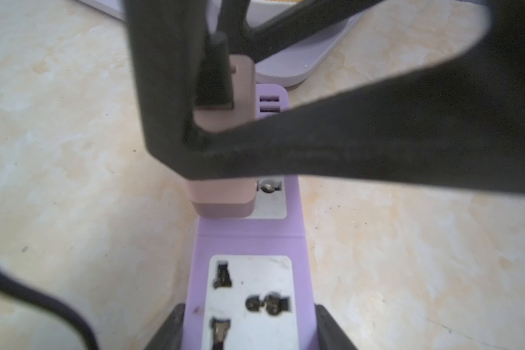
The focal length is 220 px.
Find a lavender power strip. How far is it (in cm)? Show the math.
Pixel: (225, 236)
Endpoints: (190, 272), (309, 272)
Size in the image = 309 - 190 = 119 px
Actual size ≈ 4.5 cm
Distance from the camera = focal length × actual size / size in the image = 220 × 4.5 / 119 = 8.3 cm
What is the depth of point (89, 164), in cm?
14.2
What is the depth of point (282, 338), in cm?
7.1
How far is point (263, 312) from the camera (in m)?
0.075
